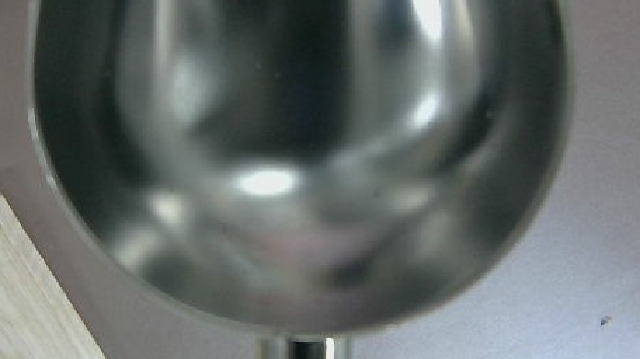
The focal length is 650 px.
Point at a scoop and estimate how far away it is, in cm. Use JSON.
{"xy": [301, 76], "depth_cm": 13.3}
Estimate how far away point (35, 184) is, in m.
0.294
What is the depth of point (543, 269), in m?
0.352
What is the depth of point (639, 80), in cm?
30.0
